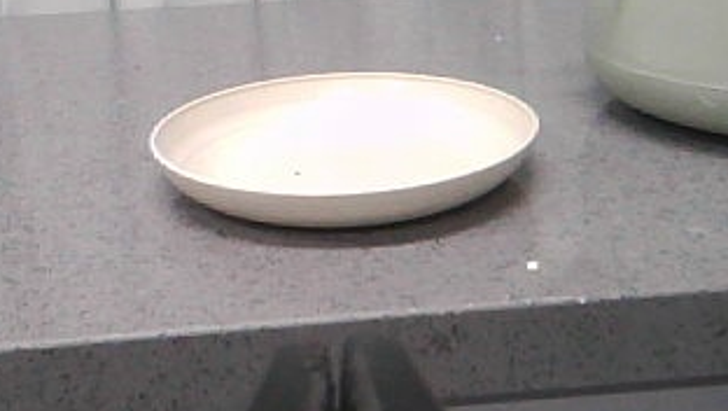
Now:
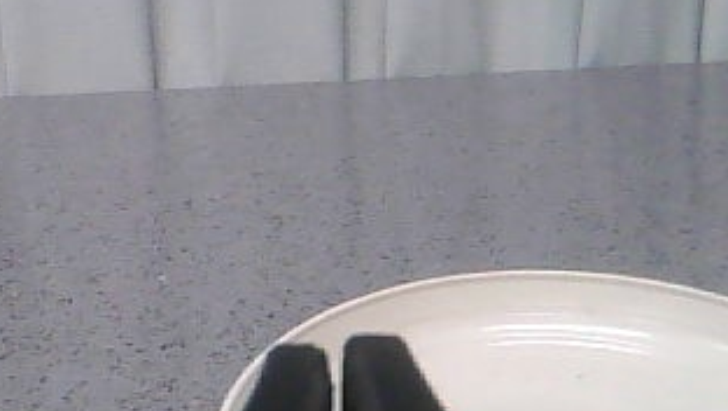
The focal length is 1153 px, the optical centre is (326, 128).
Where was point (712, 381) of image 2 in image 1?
[435, 123]
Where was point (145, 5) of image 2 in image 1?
out of view
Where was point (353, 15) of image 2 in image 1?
out of view
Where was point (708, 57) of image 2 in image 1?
out of view
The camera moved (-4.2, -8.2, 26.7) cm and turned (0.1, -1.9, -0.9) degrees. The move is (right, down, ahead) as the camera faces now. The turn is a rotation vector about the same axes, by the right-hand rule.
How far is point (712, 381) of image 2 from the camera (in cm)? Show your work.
Same point in image 1: (435, 123)
Lens distortion: small
With the camera's turn undone = (435, 123) rotated by (-0.1, 1.9, 0.9) degrees = (474, 127)
Parallax in y = 127 − 381 = -254 px
Pixels from centre = 127 − 128 = -1 px
Depth = (focal length × move down − pixels from centre × move ahead) / parallax = (1153 × (-8.2) − (-1) × 26.7) / (-254) = (-9454.6 − (-26.7)) / (-254) = -9427.9 / (-254) = 37.1 cm
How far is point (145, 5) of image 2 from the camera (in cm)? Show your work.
Same point in image 1: out of view, so can't triangulate
Depth by eye ≈ 77.4 cm
